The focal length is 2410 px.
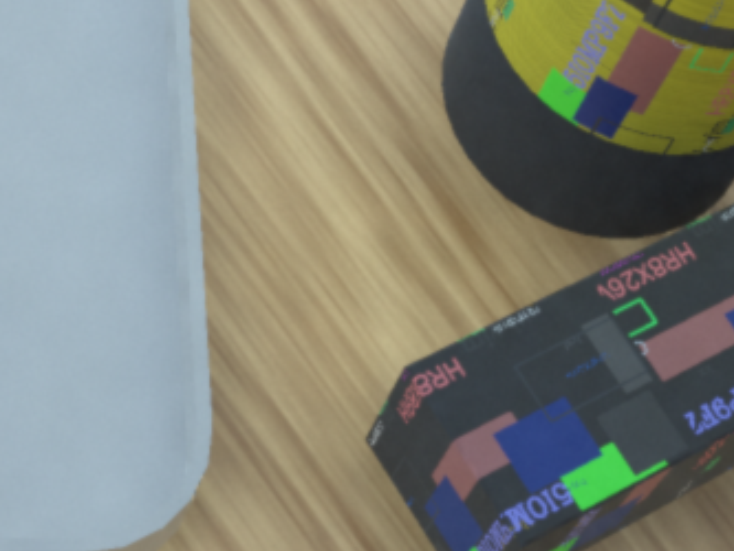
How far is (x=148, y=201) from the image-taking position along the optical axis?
531mm

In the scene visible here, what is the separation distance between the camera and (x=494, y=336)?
0.493 meters

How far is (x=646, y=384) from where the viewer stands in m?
0.495

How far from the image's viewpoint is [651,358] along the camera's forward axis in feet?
1.635

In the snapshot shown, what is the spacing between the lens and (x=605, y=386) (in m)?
0.493

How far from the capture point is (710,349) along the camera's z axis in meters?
0.502
